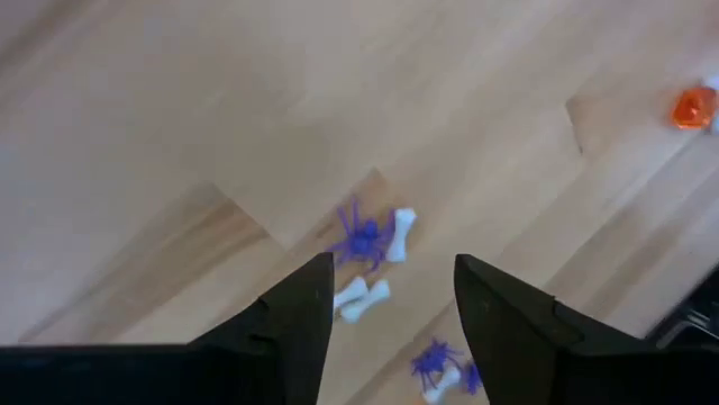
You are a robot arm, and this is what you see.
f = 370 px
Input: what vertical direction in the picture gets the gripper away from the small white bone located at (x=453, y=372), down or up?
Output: Up
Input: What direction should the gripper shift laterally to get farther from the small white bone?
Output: Left
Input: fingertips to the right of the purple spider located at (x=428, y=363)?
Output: No
